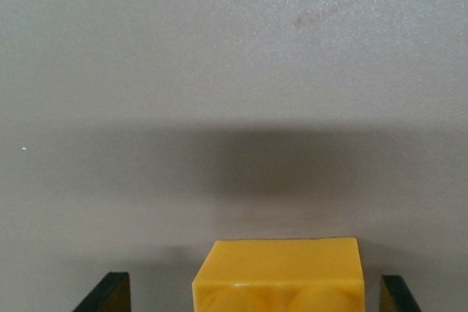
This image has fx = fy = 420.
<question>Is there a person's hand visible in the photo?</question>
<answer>No, there is no hand in view.</answer>
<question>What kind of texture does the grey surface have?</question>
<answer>The grey surface has a fine, slightly speckled texture.</answer>
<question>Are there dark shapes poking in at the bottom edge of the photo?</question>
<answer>Yes, two dark shapes poke in at the bottom edge.</answer>
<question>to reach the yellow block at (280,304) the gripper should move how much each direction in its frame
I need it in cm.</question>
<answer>0.9 centimeters to the right, 0.0 centimeters down, 1.6 centimeters back.</answer>
